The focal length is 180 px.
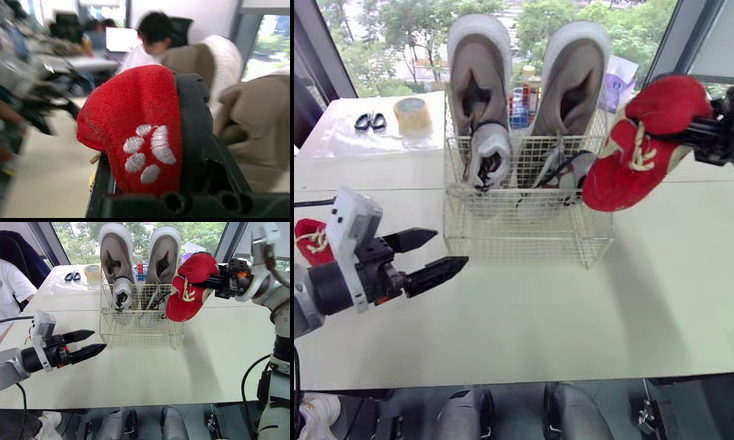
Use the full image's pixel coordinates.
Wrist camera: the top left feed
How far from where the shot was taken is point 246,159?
0.183 m

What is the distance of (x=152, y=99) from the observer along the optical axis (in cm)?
5.8

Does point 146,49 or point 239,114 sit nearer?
point 239,114

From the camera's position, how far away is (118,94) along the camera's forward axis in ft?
0.198

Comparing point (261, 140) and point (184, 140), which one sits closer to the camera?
point (184, 140)

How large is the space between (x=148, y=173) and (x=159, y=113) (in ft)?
0.061

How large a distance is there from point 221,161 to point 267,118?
0.127 metres

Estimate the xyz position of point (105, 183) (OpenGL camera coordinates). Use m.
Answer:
(-0.013, -0.024, -0.057)

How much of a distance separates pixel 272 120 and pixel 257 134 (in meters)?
0.019

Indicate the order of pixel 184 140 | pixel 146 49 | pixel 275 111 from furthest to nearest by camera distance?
pixel 146 49, pixel 275 111, pixel 184 140

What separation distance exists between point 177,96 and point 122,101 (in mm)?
19

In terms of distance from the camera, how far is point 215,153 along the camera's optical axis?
2.56 inches

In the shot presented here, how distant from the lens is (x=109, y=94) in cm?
6.1

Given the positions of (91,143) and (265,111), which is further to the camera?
(265,111)

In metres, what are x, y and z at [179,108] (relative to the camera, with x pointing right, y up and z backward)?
(0.011, 0.000, -0.058)

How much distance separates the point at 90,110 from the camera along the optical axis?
61 millimetres

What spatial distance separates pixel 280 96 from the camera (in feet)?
0.504

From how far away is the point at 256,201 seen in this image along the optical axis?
47mm

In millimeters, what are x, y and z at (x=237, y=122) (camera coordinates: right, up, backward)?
(91, -13, -175)

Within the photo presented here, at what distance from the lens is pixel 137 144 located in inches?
2.16

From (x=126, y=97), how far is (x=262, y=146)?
0.164 metres

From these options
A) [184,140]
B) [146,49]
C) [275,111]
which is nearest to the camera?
[184,140]

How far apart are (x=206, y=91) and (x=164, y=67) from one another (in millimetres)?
18
